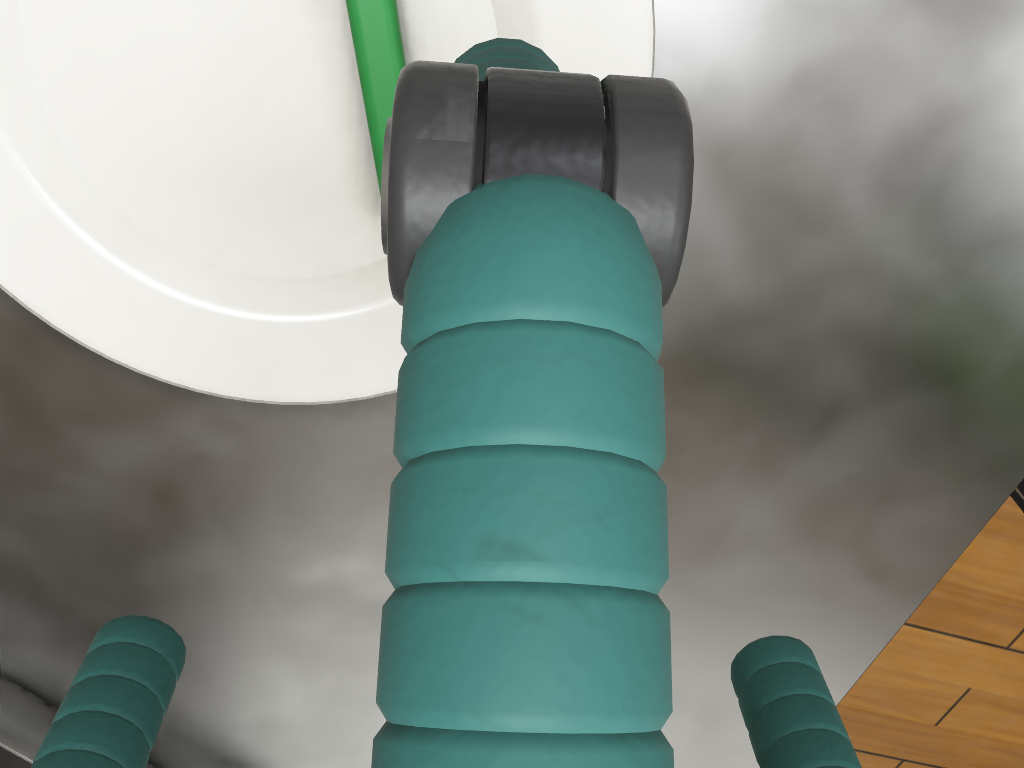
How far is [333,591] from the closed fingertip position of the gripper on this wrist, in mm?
335

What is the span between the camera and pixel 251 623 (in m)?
0.453

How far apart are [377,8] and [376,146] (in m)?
0.045

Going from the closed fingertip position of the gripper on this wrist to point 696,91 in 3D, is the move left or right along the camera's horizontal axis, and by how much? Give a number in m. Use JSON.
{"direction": "right", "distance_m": 0.071}

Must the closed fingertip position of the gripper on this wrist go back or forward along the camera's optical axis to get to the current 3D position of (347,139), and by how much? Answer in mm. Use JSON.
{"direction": "forward", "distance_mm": 189}

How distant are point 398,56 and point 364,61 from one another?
1.1 centimetres

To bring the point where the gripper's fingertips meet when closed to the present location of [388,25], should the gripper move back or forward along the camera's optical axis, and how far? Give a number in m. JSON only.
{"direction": "forward", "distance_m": 0.158}

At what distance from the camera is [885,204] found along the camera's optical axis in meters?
0.345

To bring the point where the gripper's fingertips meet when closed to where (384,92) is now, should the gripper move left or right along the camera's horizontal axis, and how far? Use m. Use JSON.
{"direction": "left", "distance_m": 0.037}

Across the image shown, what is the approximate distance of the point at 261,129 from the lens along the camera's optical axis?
315mm

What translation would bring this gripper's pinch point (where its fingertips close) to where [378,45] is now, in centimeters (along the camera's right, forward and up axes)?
(-3.8, 16.1, 12.7)

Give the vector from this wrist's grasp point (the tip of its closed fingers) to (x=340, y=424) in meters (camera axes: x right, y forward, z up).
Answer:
(-0.069, 0.260, 0.000)

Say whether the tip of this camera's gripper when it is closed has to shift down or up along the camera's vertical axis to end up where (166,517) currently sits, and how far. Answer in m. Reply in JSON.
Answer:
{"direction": "down", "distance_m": 0.044}

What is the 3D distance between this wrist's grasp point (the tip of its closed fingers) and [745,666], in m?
0.051

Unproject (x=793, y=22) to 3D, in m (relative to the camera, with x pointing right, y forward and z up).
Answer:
(0.096, 0.308, 0.124)

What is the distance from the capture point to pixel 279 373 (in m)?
0.357

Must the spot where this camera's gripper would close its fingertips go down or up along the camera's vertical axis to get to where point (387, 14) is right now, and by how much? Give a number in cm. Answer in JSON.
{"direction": "up", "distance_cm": 13.5}

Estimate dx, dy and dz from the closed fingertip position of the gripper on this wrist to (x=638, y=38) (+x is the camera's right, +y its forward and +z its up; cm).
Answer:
(4.7, 16.4, 13.1)

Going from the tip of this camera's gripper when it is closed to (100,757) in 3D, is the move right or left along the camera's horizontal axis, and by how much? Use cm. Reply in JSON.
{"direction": "left", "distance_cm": 4.8}
